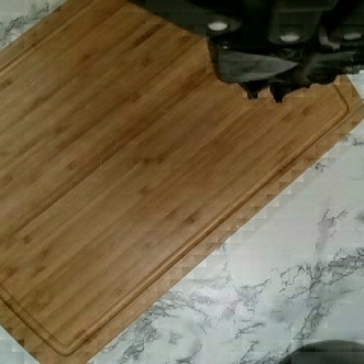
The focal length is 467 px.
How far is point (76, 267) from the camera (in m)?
0.445
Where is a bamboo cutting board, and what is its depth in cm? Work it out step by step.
Pixel: (112, 175)
Opposite edges: (25, 33), (212, 246)
Apparent size = √((212 − 25)² + (246 − 33)²) = 283 px
Physical size ≈ 29.1 cm
Depth = focal length × physical size / apparent size = 467 × 29.1 / 283 = 48.0 cm
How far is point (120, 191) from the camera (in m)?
0.457
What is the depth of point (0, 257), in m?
0.447
